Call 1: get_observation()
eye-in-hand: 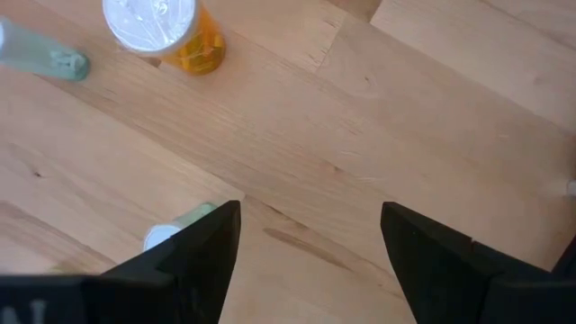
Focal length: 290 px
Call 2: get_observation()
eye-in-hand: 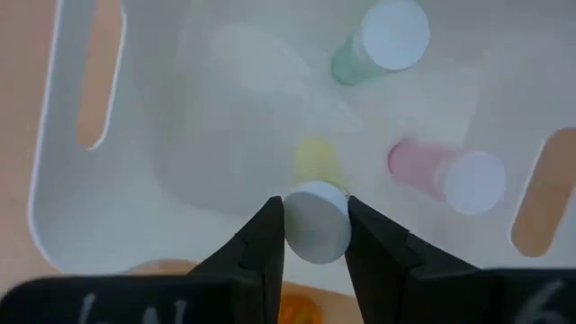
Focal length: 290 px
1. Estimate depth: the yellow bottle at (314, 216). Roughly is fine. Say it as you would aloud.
Ten centimetres.
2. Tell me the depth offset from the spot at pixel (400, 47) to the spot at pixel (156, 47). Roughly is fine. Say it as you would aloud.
Six centimetres.
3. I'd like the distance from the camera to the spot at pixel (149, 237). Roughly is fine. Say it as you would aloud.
Eighteen centimetres.
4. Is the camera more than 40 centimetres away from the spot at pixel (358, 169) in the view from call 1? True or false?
False.
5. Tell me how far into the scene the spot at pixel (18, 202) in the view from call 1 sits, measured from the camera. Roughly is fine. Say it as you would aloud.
Twenty-two centimetres.
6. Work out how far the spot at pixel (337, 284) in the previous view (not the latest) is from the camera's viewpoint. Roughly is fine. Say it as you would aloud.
Twenty-one centimetres.
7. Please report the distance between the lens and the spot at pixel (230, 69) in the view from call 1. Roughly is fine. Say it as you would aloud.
Twenty centimetres.
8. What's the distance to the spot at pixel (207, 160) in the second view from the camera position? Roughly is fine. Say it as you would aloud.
Seventeen centimetres.
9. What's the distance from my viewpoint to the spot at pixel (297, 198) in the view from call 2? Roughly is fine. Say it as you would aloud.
Ten centimetres.
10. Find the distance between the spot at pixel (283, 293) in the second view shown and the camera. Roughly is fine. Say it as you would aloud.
Nineteen centimetres.
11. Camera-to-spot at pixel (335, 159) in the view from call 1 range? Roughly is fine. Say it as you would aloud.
Twenty centimetres.
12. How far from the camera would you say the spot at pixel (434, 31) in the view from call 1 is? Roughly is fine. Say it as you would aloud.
Nineteen centimetres.
